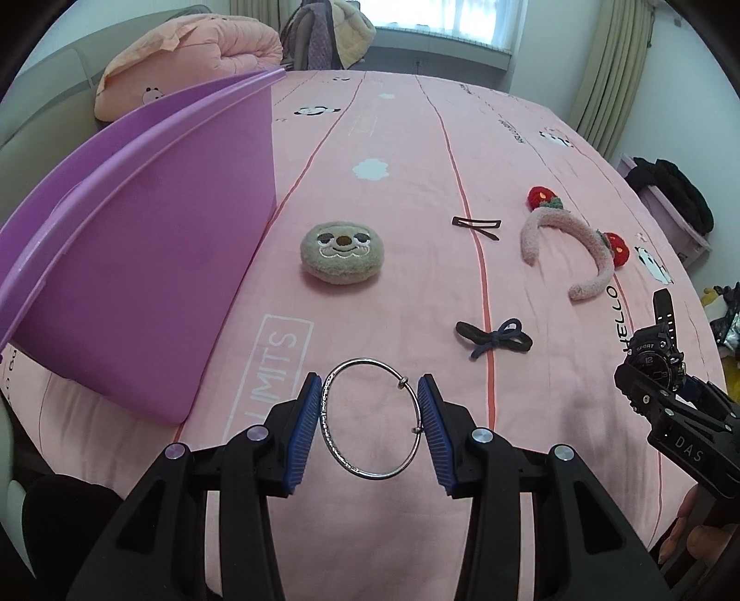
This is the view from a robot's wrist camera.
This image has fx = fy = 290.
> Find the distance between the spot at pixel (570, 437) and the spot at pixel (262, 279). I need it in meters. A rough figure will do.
0.33 m
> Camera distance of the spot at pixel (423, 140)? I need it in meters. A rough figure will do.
0.51 m
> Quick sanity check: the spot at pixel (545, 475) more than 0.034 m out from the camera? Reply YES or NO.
YES
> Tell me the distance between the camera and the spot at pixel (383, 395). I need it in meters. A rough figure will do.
0.21 m
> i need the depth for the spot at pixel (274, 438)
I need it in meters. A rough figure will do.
0.07 m
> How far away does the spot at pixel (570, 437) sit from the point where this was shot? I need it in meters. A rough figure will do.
0.19 m
